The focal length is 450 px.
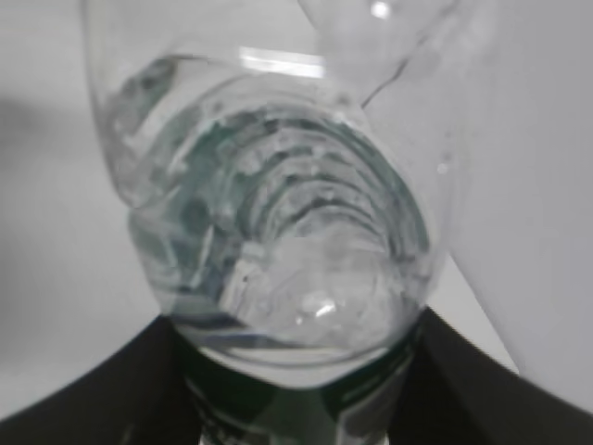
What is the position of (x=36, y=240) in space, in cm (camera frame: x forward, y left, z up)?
(20.4, 11.7, -1.6)

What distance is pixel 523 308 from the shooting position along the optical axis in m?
0.404

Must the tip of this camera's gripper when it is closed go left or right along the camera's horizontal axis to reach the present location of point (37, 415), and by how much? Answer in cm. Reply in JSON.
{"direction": "left", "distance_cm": 3.5}

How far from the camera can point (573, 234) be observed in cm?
38.1

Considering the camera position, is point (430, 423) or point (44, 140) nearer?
point (430, 423)

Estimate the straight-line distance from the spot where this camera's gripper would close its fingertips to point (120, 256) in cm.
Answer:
13.4

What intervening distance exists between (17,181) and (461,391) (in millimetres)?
220

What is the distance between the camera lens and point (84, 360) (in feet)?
0.605

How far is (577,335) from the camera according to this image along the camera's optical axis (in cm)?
37.2

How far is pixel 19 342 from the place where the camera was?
6.87 inches

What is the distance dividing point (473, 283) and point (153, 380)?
41.5 cm

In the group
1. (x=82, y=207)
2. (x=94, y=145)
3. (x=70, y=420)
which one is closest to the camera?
(x=70, y=420)

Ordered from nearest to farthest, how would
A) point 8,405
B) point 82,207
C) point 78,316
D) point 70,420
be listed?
point 70,420 < point 8,405 < point 78,316 < point 82,207

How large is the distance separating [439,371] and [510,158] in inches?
15.53

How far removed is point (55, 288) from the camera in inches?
7.69

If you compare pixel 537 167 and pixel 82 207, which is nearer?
pixel 82 207

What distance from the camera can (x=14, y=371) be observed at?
0.167 meters

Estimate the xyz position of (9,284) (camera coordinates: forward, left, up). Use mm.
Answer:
(185, 117, -32)

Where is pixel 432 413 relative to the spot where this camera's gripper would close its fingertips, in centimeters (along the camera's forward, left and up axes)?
(-5.5, -2.1, -0.5)

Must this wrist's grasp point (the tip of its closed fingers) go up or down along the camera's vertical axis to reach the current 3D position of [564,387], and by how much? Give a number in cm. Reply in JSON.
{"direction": "down", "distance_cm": 12.4}

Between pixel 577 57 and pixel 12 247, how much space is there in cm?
43.0

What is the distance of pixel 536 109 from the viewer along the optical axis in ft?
1.343

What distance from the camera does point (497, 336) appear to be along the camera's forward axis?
15.84 inches

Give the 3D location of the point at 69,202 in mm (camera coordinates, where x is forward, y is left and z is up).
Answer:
(226, 113, 1)

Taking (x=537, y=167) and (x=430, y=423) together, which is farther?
(x=537, y=167)

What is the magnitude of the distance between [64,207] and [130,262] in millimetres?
41
